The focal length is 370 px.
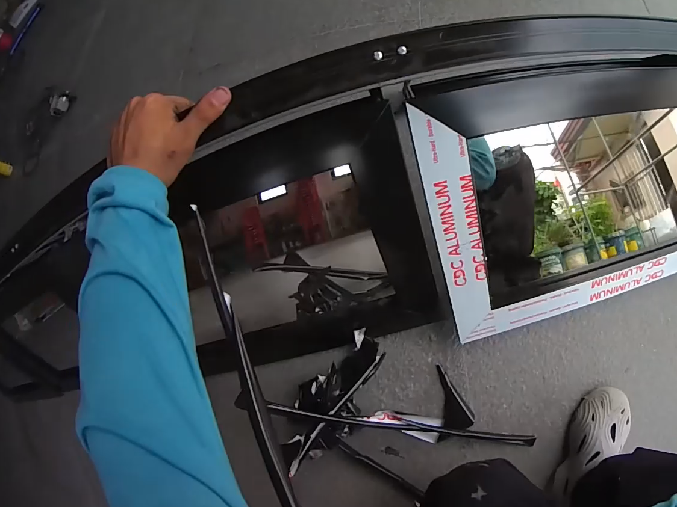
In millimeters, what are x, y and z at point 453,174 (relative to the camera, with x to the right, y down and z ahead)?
(125, -88, 392)

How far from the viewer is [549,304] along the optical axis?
0.498 m

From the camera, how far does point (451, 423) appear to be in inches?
22.17

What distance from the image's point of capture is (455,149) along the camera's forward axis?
374mm

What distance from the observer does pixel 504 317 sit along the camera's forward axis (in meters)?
0.515

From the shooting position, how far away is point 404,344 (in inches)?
24.05

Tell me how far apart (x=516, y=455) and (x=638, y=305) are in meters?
0.362

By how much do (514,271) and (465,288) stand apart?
385 millimetres

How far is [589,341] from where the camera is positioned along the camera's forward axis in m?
0.528

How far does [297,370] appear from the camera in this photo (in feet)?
1.991

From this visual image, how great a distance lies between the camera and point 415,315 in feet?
1.943

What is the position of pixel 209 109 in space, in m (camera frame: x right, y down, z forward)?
(-0.117, -0.117, 0.286)

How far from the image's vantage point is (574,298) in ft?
1.611

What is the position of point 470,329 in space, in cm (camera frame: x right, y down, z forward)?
(19.4, 11.5, 52.3)
